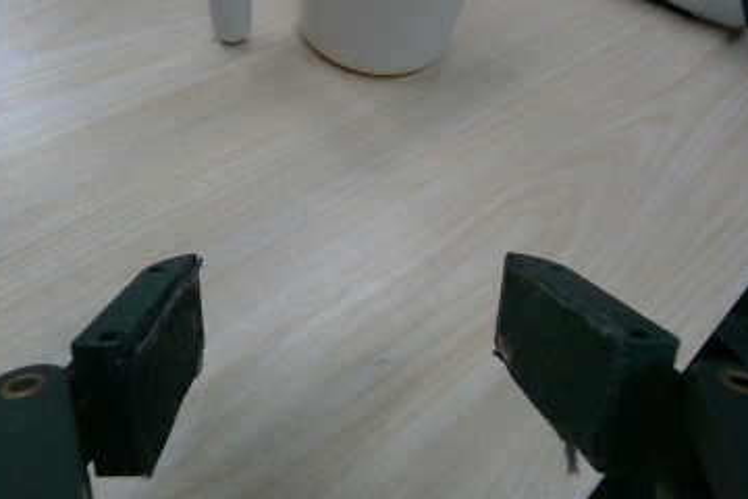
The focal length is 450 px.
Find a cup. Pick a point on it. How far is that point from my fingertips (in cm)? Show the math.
Where the fingertips would meet: at (354, 279), depth ≈ 11.4 cm
Cup: at (379, 32), depth ≈ 18.0 cm
Ahead = object depth - fingertip depth = 18.0 - 11.4 = 6.6 cm
Right of the fingertips ≈ 1.6 cm
Down from the fingertips ≈ -9.5 cm
Total distance = √(ahead² + right² + down²) = √(6.6² + 1.6² + (-9.5)²) = 11.7 cm
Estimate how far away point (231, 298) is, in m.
0.135
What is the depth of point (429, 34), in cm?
18.5
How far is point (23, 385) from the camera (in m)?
0.062
